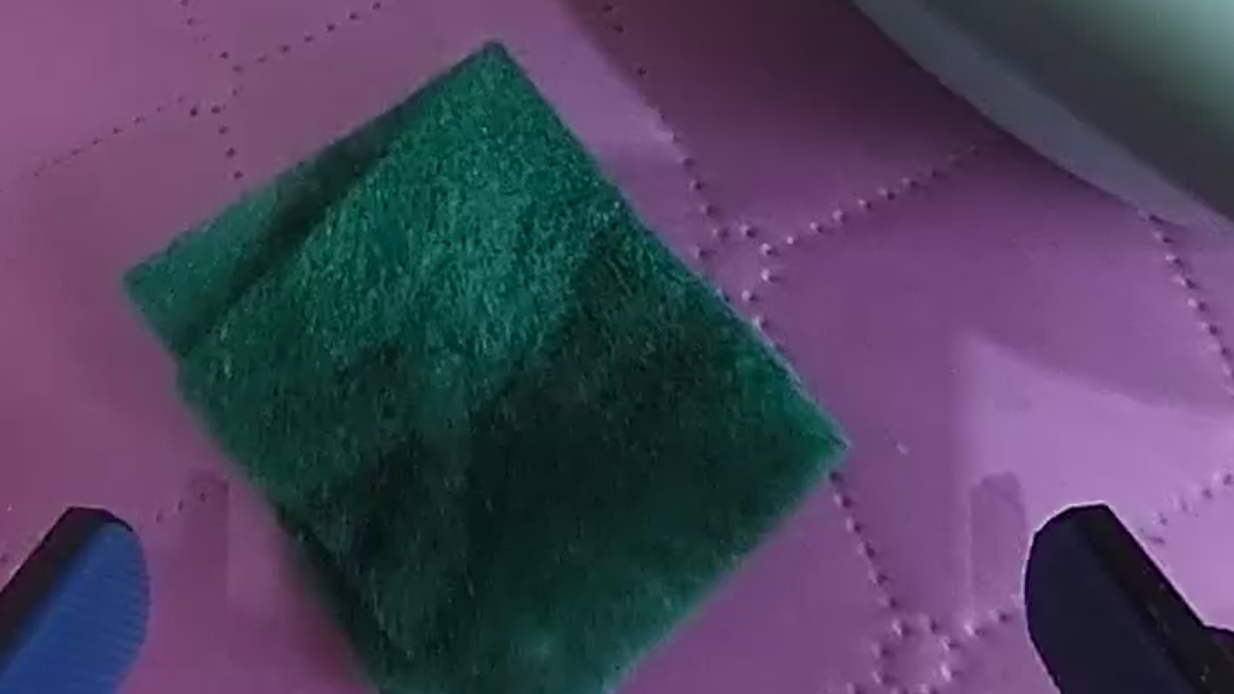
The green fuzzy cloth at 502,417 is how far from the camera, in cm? 13 cm
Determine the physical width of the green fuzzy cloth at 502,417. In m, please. 0.06 m
